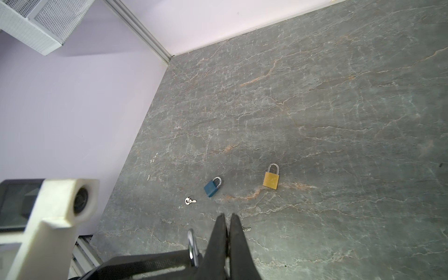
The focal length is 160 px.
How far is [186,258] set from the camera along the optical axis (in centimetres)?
12.7

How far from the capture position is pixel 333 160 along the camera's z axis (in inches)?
10.03

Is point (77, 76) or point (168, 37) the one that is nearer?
point (77, 76)

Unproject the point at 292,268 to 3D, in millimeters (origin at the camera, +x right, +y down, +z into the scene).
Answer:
(96, 182, 228)

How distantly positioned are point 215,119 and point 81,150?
1.488ft

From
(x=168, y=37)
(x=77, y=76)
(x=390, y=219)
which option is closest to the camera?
(x=390, y=219)

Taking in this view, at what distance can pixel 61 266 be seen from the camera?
11.5 centimetres

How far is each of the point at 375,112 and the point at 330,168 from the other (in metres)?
0.111

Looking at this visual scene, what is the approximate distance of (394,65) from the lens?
26.3 centimetres

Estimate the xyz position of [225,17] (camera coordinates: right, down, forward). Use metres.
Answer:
(-0.004, -0.355, 0.512)

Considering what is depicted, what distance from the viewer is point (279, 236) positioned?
251 millimetres

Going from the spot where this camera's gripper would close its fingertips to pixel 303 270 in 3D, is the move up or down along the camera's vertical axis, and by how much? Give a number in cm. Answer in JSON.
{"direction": "down", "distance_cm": 13.0}

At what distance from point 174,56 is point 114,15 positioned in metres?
0.233

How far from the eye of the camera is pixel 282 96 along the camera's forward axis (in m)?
0.346

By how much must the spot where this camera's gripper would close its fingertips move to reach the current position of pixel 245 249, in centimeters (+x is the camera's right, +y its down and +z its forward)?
(0.9, -0.5, -2.7)

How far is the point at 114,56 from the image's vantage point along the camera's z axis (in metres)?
0.576

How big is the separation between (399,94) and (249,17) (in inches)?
16.65

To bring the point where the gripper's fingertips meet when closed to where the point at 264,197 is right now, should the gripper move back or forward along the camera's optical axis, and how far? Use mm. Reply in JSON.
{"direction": "forward", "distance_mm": 191}

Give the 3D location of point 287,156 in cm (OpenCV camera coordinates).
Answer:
(11.4, 3.8, 29.2)

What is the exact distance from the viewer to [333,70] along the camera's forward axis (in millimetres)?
312

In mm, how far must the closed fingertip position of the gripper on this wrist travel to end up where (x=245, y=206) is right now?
218

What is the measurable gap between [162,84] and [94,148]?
32.2 cm

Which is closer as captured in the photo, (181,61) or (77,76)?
(77,76)

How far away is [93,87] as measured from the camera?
1.729 ft

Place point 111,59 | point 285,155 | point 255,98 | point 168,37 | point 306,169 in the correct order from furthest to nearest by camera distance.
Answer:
point 168,37 → point 111,59 → point 255,98 → point 285,155 → point 306,169

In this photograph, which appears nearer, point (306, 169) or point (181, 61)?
point (306, 169)

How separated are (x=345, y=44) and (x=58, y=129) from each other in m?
0.768
